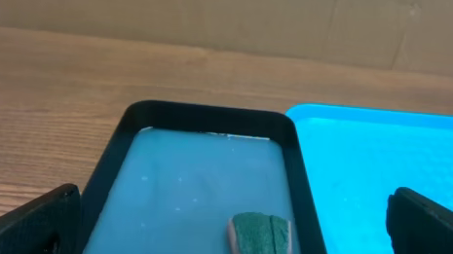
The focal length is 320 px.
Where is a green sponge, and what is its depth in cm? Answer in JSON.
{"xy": [260, 236], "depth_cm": 24.5}
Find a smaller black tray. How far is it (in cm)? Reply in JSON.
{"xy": [206, 114], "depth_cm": 37.1}
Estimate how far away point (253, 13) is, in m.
0.593
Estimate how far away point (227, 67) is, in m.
0.559
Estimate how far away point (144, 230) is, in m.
0.264
